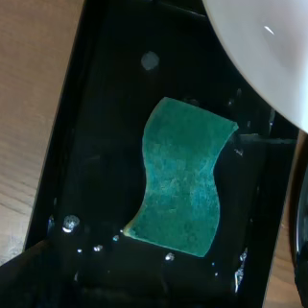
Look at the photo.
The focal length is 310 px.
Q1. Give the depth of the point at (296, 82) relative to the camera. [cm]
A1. Around 14.6 centimeters.

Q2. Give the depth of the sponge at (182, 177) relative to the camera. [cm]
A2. Around 24.7 centimeters.

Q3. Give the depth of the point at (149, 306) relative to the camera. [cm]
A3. Around 26.8 centimeters.

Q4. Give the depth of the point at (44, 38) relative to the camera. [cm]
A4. Around 26.3 centimeters.

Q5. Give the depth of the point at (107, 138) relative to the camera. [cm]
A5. Around 26.4 centimeters.

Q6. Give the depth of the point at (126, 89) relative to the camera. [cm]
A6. Around 26.6 centimeters.

